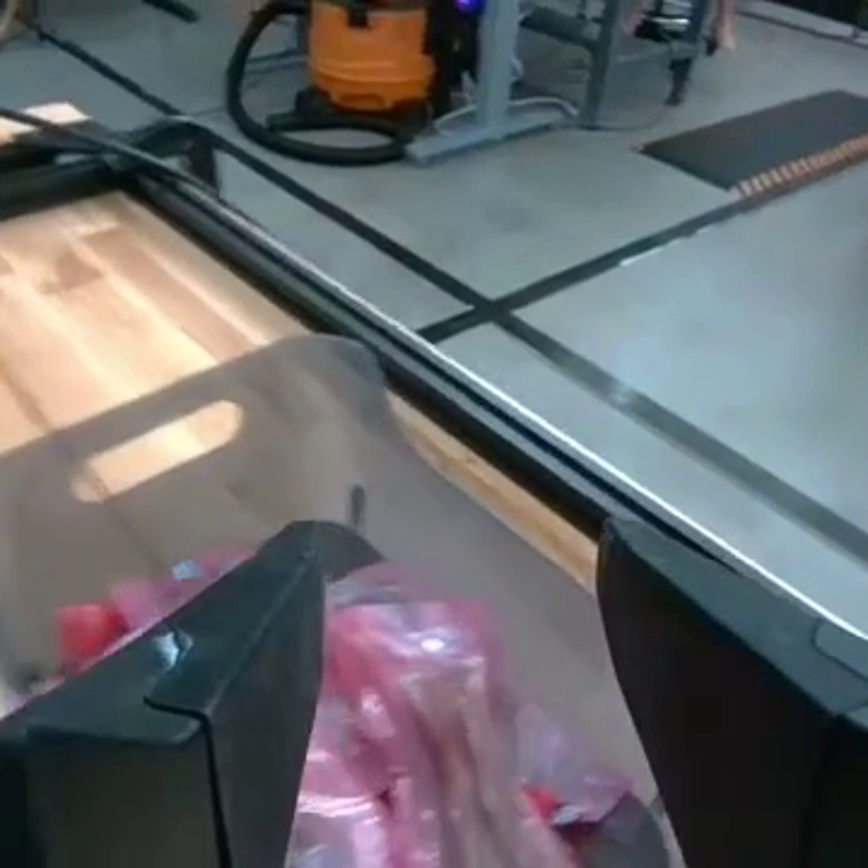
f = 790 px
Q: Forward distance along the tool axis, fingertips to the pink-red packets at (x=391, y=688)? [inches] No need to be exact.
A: 3 in
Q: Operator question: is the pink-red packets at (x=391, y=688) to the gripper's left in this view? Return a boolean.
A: true
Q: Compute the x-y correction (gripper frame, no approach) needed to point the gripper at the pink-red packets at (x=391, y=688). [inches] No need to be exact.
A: 1 in left, 4 in down
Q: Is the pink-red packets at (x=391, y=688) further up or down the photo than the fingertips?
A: down
